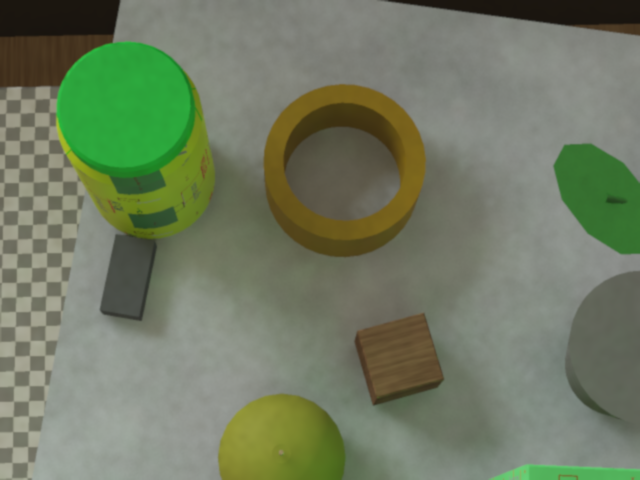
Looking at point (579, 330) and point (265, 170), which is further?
point (265, 170)

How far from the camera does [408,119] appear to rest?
2.726 feet

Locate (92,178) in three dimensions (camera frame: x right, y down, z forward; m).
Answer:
(-0.125, -0.034, 0.735)

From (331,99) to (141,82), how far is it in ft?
0.49

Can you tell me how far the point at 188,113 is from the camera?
723 millimetres

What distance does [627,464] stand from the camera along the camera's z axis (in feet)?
2.73

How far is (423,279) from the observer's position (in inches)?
33.73

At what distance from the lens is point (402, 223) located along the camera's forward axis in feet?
2.76

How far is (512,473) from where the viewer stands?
0.58m

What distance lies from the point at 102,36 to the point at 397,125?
2.686 ft

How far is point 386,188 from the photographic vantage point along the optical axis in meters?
0.87

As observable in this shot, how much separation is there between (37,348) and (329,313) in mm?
186

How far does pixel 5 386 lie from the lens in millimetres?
837

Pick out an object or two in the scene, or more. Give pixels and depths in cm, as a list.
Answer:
- jar (137, 138): 71.9 cm
- block (398, 359): 80.2 cm

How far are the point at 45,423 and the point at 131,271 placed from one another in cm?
10.8

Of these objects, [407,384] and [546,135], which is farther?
[546,135]

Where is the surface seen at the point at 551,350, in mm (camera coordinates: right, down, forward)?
(147, 70, 848)

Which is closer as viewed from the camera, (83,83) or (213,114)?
(83,83)
